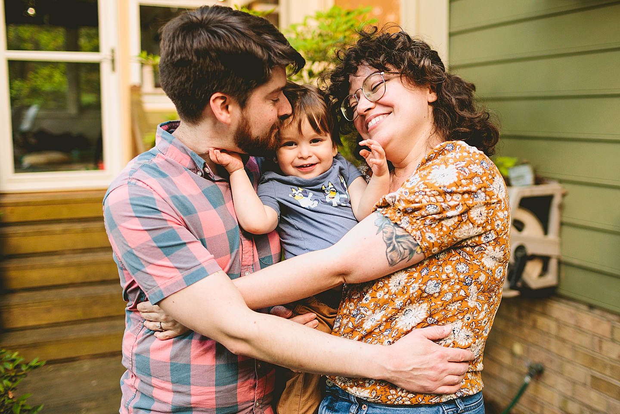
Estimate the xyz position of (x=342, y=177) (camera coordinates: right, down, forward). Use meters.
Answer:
(0.13, -0.12, 1.83)

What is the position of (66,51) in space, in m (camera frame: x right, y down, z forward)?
(-2.65, -1.69, 5.00)

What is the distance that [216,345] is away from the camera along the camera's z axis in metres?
1.43

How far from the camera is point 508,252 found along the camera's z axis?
141 cm

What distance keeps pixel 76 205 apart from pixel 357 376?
13.4 ft

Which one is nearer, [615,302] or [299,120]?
[299,120]

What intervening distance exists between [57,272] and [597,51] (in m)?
4.45

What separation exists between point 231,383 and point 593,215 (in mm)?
2284

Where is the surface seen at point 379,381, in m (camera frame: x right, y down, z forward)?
(0.21, 0.53, 1.38)

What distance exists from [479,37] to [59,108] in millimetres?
4504

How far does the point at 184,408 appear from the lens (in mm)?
1421

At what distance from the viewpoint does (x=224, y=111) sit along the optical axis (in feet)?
4.70

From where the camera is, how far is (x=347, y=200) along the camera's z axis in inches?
69.1

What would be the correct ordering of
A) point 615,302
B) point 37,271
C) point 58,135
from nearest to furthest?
point 615,302 → point 37,271 → point 58,135

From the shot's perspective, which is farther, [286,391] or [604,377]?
[604,377]

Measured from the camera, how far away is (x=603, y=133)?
8.32 ft

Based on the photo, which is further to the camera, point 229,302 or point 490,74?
point 490,74

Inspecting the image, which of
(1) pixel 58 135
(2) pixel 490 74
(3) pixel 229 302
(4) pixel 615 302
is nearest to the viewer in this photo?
(3) pixel 229 302

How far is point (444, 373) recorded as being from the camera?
1349mm

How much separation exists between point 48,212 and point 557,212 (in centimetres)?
435

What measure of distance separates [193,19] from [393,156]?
787mm

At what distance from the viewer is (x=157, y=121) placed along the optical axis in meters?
5.03

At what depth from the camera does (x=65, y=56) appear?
16.3 feet
